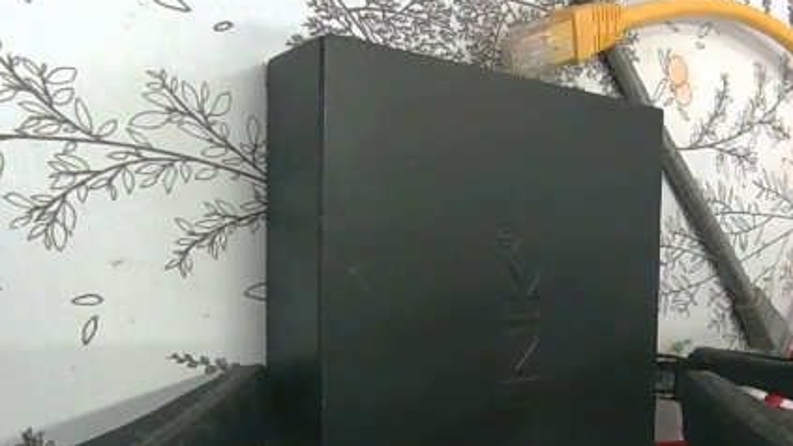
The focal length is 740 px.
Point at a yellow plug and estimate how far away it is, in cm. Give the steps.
Position in the image: (576, 32)
Edge pixels: (504, 56), (621, 17)
Apparent span = √((621 - 504)² + (56 - 17)²) = 123 px
Actual span ≈ 3.4 cm
Depth = focal length · actual span / apparent span = 740 · 3.4 / 123 = 20.5 cm
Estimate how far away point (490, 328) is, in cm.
15.7
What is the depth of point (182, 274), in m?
0.142
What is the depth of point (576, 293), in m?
0.174
